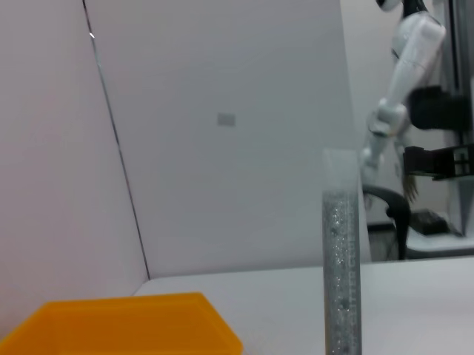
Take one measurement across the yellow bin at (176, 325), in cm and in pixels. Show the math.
Actual size ≈ 20.7 cm
Edge pixels: (22, 323), (226, 323)
Size in the image = 226 − 22 = 204 px
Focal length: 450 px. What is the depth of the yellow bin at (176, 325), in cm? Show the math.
Depth = focal length × actual size ÷ size in the image = 450 × 20.7 ÷ 204 = 45.7 cm
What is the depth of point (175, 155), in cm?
77.1
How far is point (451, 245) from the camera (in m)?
1.81
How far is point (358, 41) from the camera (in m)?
2.17
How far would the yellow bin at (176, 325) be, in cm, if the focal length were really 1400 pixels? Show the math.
Depth = focal length × actual size ÷ size in the image = 1400 × 20.7 ÷ 204 = 142.1 cm
